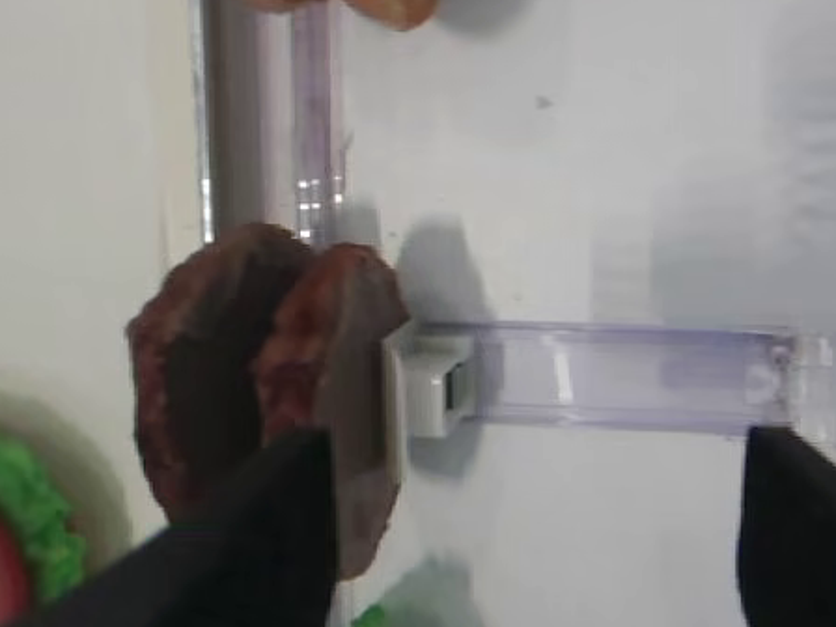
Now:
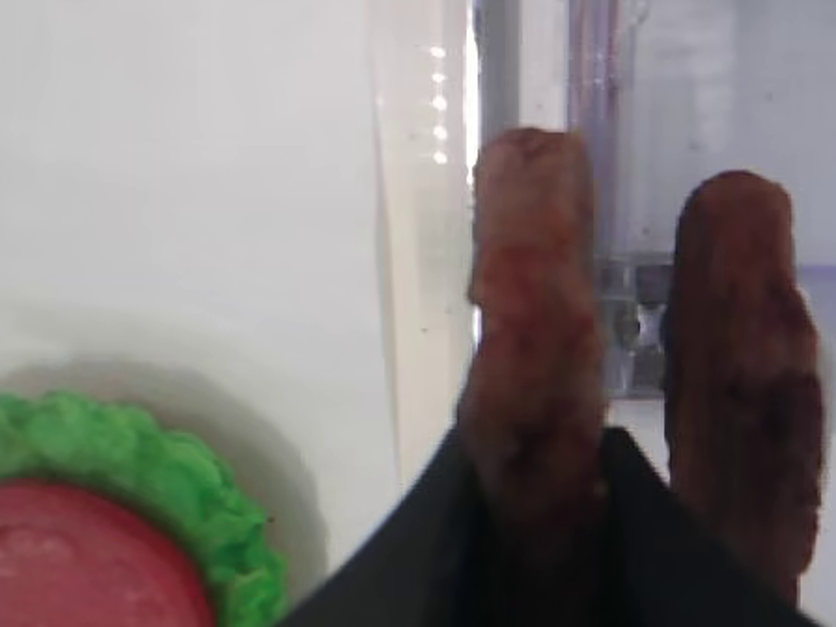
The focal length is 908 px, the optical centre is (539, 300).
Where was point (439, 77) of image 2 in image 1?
[206, 188]
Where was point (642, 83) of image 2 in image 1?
[350, 189]
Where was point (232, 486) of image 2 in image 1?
[42, 480]
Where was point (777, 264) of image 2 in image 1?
[315, 297]
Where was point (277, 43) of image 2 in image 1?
[98, 163]
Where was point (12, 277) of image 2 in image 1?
out of view
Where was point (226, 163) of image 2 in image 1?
[63, 246]
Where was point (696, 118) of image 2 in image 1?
[390, 215]
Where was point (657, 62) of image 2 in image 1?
[359, 175]
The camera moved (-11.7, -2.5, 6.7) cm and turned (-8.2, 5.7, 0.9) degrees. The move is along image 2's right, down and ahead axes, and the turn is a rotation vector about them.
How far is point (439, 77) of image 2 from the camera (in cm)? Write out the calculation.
Match in image 1: (206, 188)
Lens distortion: small
Corrected for the turn = (206, 188) rotated by (8.2, -5.7, -0.9) degrees = (85, 51)
Parallax in x = 85 − 439 = -354 px
Pixels from centre = 85 − 539 = -454 px
Depth = (focal length × move right − pixels from centre × move ahead) ÷ parallax = (908 × (-11.7) − (-454) × 6.7) ÷ (-354) = (-10623.6 − (-3041.8)) ÷ (-354) = -7581.8 ÷ (-354) = 21.4 cm
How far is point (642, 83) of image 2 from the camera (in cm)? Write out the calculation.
Match in image 1: (350, 189)
Lens distortion: small
Corrected for the turn = (350, 189) rotated by (8.2, -5.7, -0.9) degrees = (243, 53)
Parallax in x = 243 − 642 = -399 px
Pixels from centre = 243 − 539 = -296 px
Depth = (focal length × move right − pixels from centre × move ahead) ÷ parallax = (908 × (-11.7) − (-296) × 6.7) ÷ (-399) = (-10623.6 − (-1983.2)) ÷ (-399) = -8640.4 ÷ (-399) = 21.7 cm
